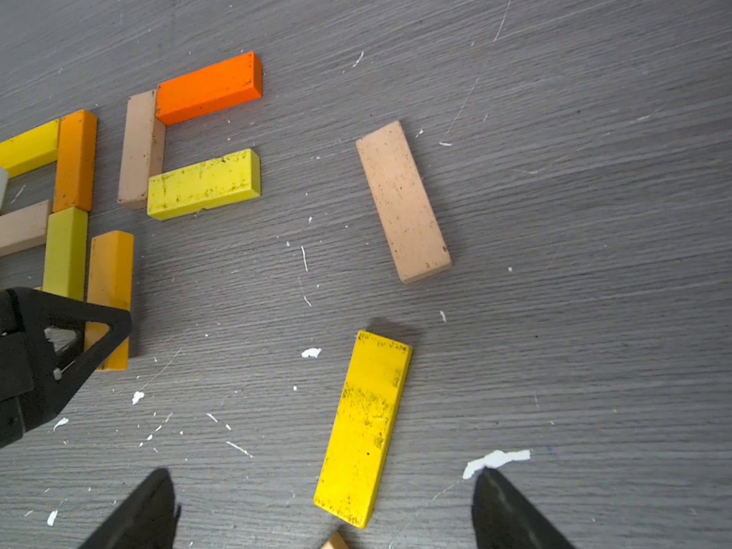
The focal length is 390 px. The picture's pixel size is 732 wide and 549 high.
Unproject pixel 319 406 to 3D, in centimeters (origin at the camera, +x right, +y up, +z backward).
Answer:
(-2.9, -7.4, -23.7)

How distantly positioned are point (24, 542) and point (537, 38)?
1.599ft

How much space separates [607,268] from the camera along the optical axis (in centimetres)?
20.7

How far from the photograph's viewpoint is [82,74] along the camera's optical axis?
36.3 cm

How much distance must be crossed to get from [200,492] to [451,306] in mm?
195

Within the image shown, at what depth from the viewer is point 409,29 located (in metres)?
0.264

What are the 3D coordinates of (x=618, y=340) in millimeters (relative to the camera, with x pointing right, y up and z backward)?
(120, -29, -201)

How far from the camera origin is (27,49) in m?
0.402

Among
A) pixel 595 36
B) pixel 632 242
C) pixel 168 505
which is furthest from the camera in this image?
pixel 595 36

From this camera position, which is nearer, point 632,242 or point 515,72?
point 632,242

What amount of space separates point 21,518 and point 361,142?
37.1 centimetres

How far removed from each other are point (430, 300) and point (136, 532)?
0.588 ft

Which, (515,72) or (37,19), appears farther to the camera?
(37,19)

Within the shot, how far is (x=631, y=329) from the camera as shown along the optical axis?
0.200 metres

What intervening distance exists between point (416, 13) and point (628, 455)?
0.267 m

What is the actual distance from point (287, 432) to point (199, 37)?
31.0cm

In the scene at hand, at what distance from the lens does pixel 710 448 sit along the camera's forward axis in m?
0.184

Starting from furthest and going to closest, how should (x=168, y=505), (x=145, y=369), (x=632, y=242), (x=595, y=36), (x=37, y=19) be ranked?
1. (x=37, y=19)
2. (x=145, y=369)
3. (x=595, y=36)
4. (x=632, y=242)
5. (x=168, y=505)

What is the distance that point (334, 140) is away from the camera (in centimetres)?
26.6

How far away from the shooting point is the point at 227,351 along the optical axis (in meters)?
0.261

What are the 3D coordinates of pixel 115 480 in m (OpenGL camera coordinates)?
(-0.180, -0.137, -0.269)

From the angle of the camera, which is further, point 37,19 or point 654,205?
point 37,19

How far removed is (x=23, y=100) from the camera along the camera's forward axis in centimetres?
38.6
